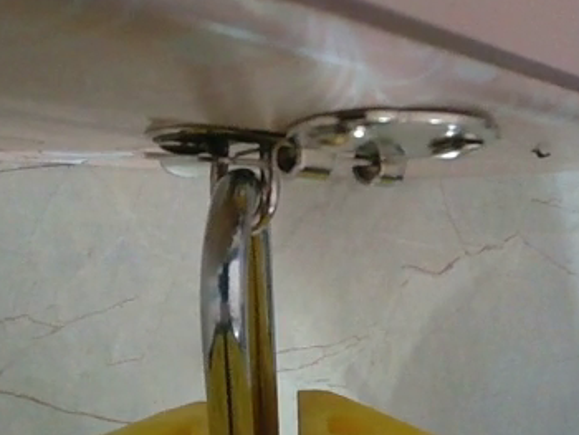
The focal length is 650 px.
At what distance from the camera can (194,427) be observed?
7.9 centimetres

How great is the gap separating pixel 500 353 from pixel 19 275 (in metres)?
0.166

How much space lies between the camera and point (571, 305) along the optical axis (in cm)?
26.3

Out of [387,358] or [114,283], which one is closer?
[114,283]

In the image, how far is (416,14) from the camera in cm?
4.1

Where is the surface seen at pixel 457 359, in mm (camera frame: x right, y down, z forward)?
(51, 43, 203)

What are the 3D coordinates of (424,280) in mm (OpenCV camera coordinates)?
(39, 18, 192)

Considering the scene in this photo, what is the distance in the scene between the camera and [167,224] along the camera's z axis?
0.129 meters

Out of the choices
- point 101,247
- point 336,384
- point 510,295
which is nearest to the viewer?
point 101,247

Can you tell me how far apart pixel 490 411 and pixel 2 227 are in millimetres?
170

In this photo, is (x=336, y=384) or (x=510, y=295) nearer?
(x=336, y=384)

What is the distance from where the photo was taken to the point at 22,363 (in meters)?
0.108

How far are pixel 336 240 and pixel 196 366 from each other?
0.050 meters

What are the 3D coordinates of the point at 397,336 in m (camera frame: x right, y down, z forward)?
(0.029, 0.032, 0.182)

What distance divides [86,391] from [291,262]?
0.184 feet

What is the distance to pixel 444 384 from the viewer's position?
0.198 m

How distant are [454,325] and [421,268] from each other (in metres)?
0.025

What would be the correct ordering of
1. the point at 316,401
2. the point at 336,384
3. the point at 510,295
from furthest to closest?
1. the point at 510,295
2. the point at 336,384
3. the point at 316,401

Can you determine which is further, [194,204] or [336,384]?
[336,384]

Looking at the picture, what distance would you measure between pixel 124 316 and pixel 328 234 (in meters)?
0.060

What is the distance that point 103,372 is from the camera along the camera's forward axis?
0.391 ft

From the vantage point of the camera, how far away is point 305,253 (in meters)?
0.157

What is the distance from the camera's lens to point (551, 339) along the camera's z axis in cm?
24.9
